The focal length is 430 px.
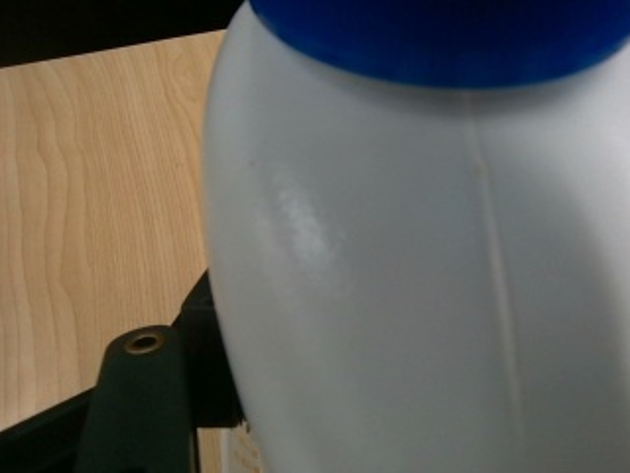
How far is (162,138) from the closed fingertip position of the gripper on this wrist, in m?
0.29

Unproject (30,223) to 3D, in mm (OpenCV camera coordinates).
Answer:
(-193, -9, 305)

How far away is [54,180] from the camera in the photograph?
328mm

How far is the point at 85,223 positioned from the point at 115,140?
8.3 centimetres

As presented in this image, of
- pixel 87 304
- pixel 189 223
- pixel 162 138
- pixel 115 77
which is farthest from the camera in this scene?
pixel 115 77

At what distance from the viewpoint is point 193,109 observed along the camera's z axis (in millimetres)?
373

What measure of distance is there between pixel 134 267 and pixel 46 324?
5.7cm

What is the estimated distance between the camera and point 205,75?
0.40 metres

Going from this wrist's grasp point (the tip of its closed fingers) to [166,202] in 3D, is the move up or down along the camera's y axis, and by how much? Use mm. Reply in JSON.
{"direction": "up", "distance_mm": 31}

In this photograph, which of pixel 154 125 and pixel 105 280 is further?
pixel 154 125

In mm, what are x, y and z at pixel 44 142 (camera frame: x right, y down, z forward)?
(-213, -74, 352)

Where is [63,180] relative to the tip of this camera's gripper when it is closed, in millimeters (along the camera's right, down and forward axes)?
(-201, -48, 217)

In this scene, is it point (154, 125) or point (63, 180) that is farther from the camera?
point (154, 125)

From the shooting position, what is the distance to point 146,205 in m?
0.31

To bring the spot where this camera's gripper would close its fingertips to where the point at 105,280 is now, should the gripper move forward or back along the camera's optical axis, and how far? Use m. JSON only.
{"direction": "forward", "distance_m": 0.165}

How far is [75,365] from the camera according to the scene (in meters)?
0.25

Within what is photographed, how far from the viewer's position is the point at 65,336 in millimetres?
256

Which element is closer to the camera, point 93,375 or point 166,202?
point 93,375

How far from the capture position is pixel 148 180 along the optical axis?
327 mm

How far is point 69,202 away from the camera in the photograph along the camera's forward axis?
315 mm

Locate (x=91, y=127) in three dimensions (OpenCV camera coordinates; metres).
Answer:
(-0.182, -0.090, 0.363)

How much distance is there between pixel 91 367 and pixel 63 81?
279 mm

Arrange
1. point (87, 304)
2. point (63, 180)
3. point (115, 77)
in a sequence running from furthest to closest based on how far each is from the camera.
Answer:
point (115, 77) → point (63, 180) → point (87, 304)

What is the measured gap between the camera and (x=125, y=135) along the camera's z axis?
14.00 inches

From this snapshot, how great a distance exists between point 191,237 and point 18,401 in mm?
127

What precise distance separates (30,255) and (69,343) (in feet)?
0.25

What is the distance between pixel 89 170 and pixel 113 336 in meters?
0.14
